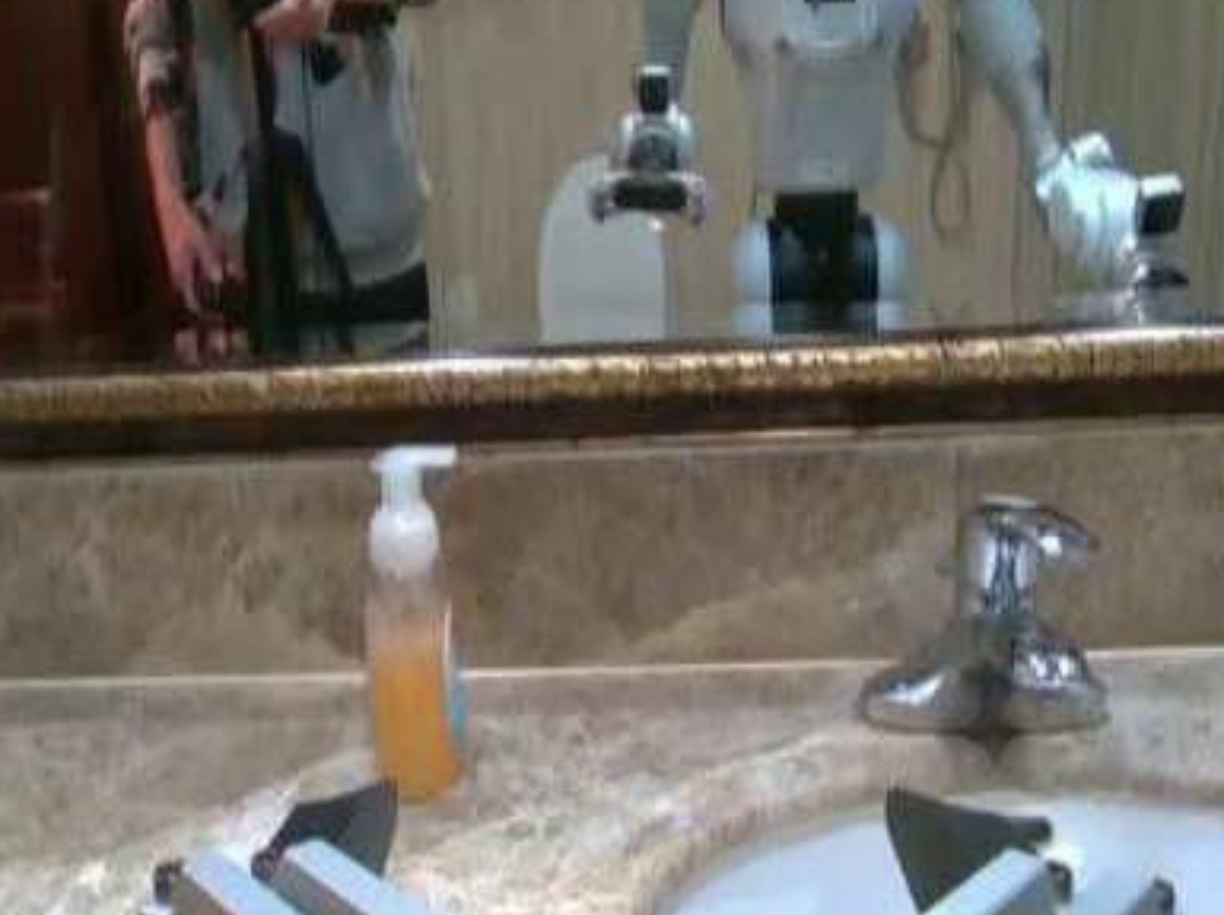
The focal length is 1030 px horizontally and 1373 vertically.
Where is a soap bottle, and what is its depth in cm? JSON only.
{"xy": [421, 691], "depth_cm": 60.6}
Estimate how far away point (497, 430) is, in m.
0.708
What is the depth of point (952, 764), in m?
0.627
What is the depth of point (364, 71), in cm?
166.5
